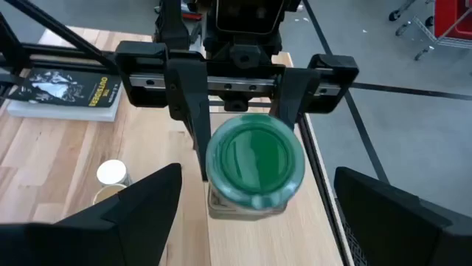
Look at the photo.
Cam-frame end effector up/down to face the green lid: Up.
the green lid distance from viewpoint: 4 in.
